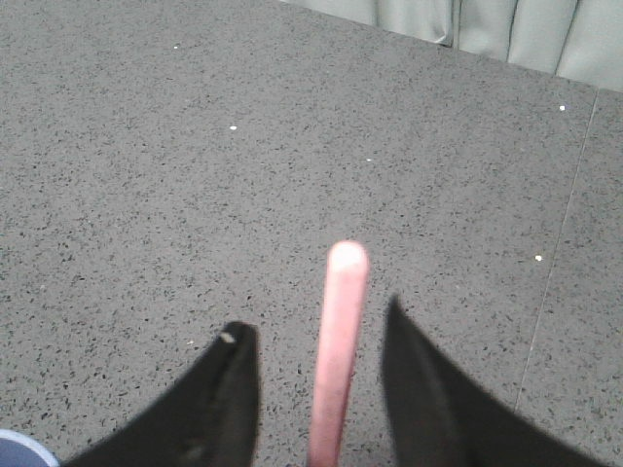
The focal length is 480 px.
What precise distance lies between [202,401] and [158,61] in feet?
1.56

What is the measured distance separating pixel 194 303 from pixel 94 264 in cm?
7.9

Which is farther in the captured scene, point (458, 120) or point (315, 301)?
point (458, 120)

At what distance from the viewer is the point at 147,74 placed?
477 millimetres

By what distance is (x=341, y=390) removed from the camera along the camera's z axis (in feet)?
0.34

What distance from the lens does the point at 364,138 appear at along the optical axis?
420 millimetres

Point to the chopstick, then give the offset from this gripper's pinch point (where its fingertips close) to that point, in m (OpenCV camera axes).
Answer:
(341,341), offset (0.004, -0.008, -0.019)

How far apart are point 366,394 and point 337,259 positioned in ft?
0.70

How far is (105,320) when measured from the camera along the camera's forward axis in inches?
12.14

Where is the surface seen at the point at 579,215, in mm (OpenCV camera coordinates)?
(206, -5, 367)

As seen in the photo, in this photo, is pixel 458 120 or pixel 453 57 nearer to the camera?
pixel 458 120

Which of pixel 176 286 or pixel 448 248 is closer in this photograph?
pixel 176 286

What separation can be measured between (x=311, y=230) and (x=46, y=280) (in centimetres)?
18.5

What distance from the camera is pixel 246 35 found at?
52.3 centimetres

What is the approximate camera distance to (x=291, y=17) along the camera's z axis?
548 millimetres

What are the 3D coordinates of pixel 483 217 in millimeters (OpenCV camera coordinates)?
(133, -4, 365)

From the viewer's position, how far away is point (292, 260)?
33.8 cm

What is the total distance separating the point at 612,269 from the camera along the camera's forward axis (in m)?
0.34
